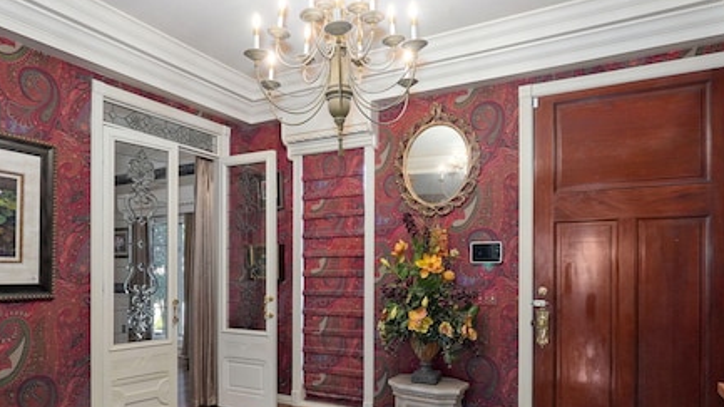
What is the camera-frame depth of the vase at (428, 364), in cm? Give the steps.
Opposite edges: (425, 342), (427, 385)
Actual size across the view ≈ 31.5 cm
Size in the image = √((427 − 425)² + (385 − 342)²) = 43 px
Focal length ≈ 490 px
Distance from the camera = focal length × actual size / size in the image = 490 × 31.5 / 43 = 359.0 cm
